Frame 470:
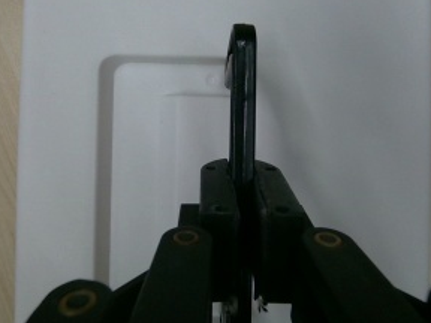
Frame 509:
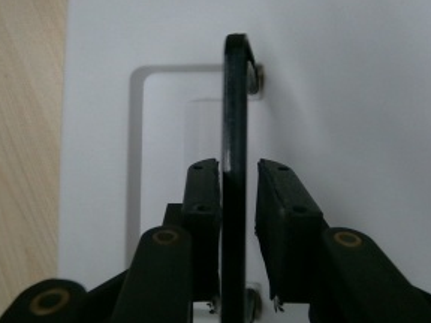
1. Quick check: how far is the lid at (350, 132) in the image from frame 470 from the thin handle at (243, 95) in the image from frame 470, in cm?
11.3 cm
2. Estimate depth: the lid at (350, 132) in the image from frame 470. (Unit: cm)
18.2 cm
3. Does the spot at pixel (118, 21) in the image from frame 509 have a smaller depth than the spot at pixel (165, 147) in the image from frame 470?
Yep
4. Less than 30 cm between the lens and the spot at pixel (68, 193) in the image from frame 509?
Yep
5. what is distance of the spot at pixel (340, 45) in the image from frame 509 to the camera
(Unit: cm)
16.1 cm
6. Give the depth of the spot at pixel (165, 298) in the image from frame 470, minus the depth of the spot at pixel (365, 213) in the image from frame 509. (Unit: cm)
-11.1 cm
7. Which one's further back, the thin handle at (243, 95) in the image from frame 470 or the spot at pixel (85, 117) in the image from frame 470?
The spot at pixel (85, 117) in the image from frame 470
